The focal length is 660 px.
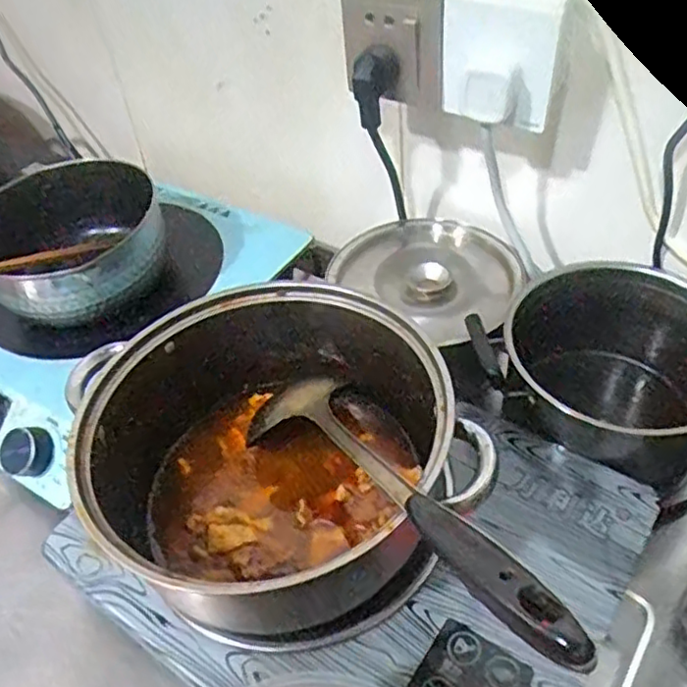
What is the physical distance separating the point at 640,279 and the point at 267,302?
0.980ft

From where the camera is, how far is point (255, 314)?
1.675 feet

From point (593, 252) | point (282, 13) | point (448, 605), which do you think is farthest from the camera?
point (282, 13)

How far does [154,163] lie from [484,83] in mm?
558

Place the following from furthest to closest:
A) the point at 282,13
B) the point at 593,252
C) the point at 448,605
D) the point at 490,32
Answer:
the point at 282,13 > the point at 593,252 > the point at 490,32 > the point at 448,605

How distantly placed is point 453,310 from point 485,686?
0.315 metres

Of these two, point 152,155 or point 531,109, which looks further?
point 152,155

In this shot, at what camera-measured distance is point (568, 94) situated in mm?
537

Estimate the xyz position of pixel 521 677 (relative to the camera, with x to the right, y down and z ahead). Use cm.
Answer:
(10.8, 20.2, 40.4)

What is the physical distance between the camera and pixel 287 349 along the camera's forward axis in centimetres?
53.3

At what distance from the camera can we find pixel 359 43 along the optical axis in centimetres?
52.3

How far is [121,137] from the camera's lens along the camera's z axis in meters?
0.865

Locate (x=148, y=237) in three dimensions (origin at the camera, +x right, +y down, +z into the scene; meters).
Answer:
(-0.210, -0.115, 0.721)

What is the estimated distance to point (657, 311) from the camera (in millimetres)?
522

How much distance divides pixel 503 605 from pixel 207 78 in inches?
24.62

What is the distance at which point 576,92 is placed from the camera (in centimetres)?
53.4

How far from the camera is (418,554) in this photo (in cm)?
44.4

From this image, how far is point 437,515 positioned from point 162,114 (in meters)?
0.600

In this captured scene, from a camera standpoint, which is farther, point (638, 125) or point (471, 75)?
point (638, 125)

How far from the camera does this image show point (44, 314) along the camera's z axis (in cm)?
64.1

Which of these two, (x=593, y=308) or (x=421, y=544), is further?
(x=593, y=308)

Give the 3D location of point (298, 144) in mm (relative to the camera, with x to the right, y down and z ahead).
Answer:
(-66, -295, 980)

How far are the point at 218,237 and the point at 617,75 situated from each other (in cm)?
46.8
